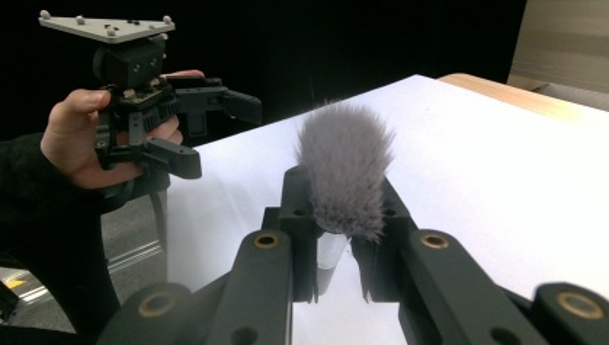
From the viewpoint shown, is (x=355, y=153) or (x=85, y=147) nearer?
(x=355, y=153)

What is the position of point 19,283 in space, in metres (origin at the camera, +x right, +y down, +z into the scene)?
(-1.144, 0.444, 1.259)

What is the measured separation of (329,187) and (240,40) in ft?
2.488

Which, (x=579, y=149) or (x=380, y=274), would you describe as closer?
(x=380, y=274)

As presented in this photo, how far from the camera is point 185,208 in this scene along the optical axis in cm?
39.7

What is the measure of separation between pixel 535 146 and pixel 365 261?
390mm

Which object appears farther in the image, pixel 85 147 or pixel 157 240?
pixel 157 240

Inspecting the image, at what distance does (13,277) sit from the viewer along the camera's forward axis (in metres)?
1.292

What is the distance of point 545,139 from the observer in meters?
0.377

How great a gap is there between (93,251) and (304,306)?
0.327 m

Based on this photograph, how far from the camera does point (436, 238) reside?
0.229ft

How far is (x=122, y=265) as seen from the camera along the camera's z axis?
4.363 ft

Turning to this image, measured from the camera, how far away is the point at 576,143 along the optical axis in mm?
360

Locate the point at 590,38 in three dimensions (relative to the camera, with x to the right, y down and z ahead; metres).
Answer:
(1.122, -0.525, 1.232)

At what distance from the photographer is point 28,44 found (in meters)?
0.620

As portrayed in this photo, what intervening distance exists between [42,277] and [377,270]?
490 mm

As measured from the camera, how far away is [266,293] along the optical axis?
0.055 meters

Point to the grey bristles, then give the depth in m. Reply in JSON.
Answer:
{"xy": [345, 168], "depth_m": 0.080}
